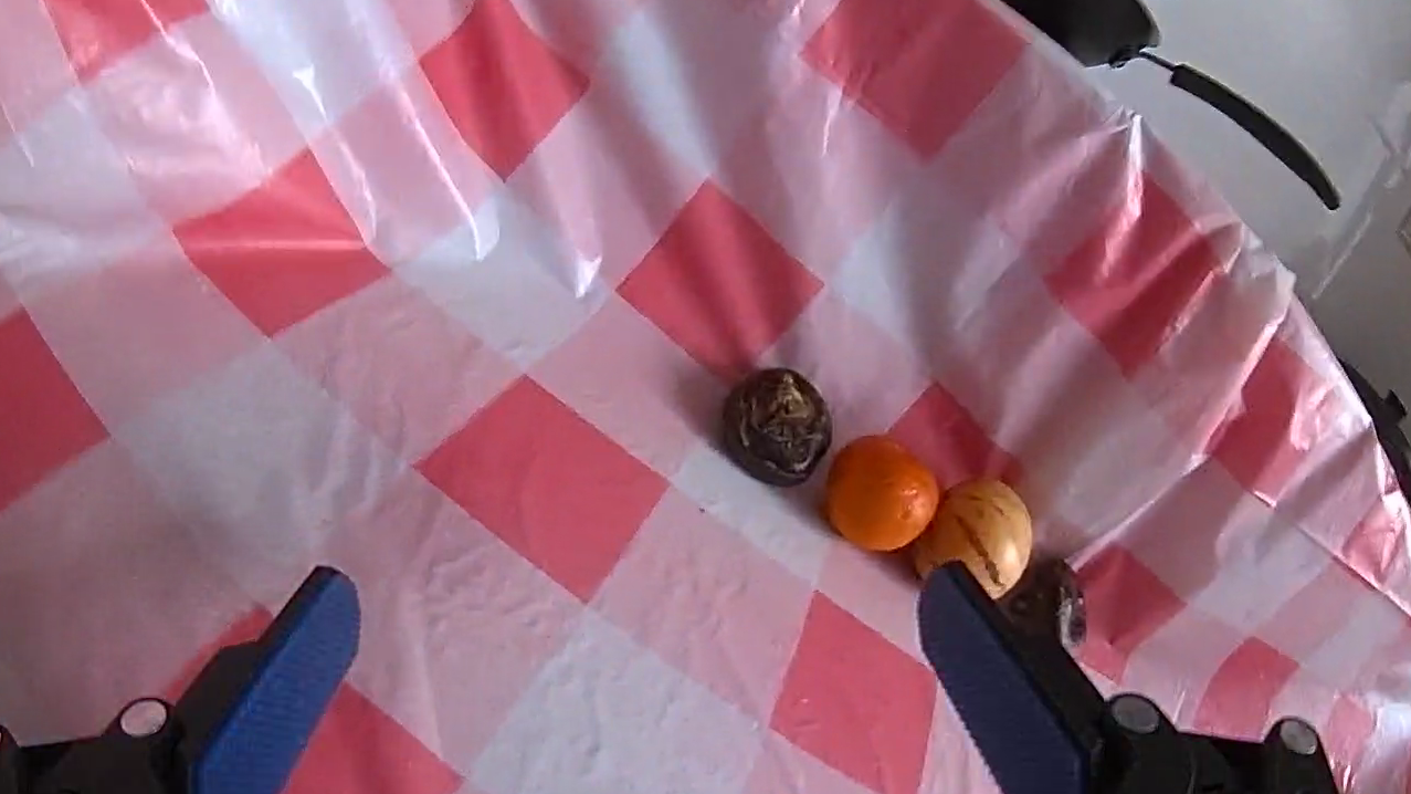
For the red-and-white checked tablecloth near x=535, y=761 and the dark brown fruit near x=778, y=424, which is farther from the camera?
The dark brown fruit is farther.
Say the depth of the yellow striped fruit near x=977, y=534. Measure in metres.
Close to 0.203 metres.
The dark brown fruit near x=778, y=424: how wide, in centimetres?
About 3.9 centimetres.
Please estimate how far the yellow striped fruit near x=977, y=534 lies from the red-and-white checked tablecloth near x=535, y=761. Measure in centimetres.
About 15.7 centimetres.
